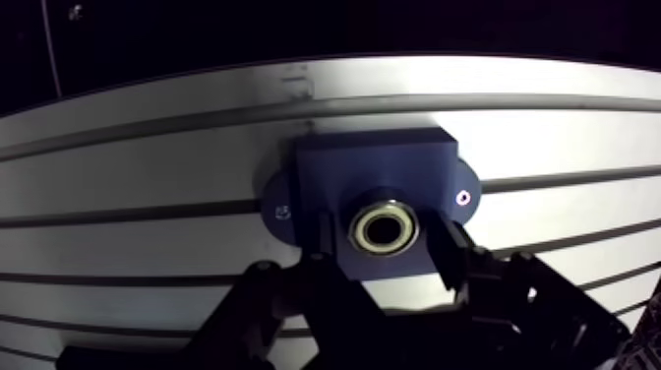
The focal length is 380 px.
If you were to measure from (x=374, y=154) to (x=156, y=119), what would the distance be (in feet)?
0.376

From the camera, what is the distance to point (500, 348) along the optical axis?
0.077m

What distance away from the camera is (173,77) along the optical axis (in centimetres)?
17.3

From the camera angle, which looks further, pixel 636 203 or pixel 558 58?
pixel 636 203

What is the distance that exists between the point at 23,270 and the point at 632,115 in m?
0.454

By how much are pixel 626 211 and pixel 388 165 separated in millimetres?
206

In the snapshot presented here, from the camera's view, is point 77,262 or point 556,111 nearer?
point 556,111

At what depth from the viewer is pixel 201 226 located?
0.208 meters

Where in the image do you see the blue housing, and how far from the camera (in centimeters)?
(374, 162), 17.0 centimeters

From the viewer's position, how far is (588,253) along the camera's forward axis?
0.746 ft

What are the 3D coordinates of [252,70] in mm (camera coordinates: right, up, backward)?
(-30, 57, -172)

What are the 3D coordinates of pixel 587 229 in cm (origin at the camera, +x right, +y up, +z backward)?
(19.3, -2.9, -21.7)

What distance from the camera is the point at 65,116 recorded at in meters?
0.177

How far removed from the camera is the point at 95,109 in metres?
0.176

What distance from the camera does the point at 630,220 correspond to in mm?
216

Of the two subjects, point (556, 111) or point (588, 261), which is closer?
point (556, 111)

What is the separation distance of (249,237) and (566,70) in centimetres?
20.7

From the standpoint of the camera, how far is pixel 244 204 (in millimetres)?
208
